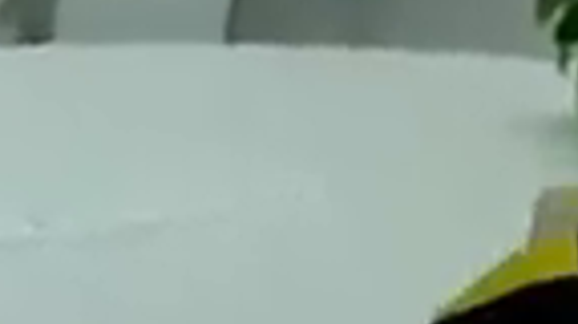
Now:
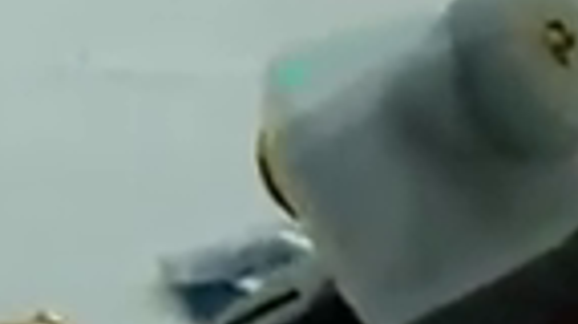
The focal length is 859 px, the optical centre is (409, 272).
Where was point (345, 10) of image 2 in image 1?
[296, 108]
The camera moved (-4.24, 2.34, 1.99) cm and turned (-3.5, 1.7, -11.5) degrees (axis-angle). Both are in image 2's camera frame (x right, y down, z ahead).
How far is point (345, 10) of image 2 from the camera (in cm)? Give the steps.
In image 1: (296, 108)
Lens distortion: too large to triangulate
Depth by eye ≈ 97.5 cm
